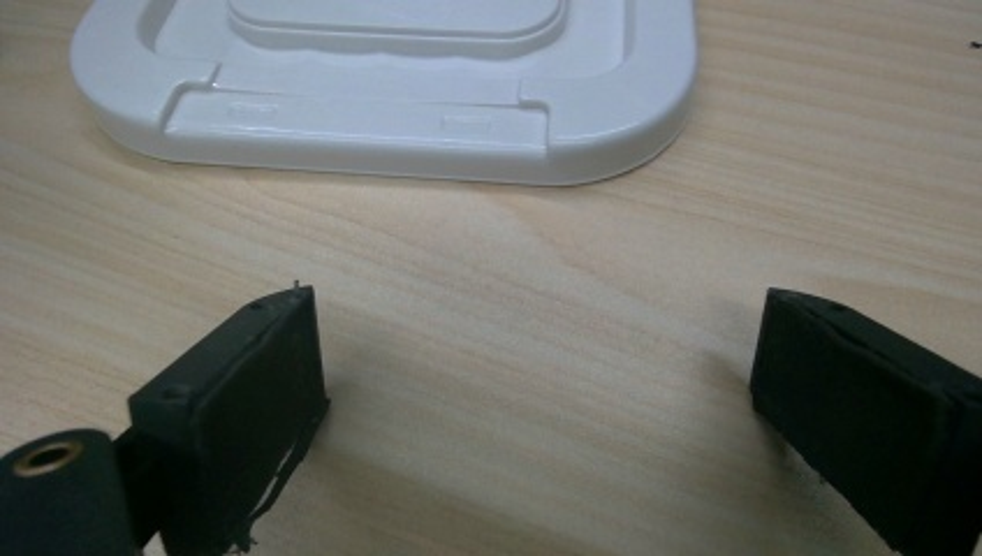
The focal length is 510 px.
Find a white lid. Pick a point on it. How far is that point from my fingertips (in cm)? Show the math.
Where the fingertips would meet: at (530, 307), depth ~ 11.2 cm
White lid: at (519, 91), depth ~ 12.3 cm
Forward = object depth - fingertip depth = 12.3 - 11.2 = 1.1 cm
Right of the fingertips ~ -0.2 cm
Down from the fingertips ~ -5.2 cm
Straight-line distance = sqrt(forward**2 + right**2 + down**2) = sqrt(1.1**2 + (-0.2)**2 + (-5.2)**2) = 5.3 cm
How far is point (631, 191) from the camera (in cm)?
12.4
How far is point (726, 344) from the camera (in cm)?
10.5
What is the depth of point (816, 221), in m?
0.119
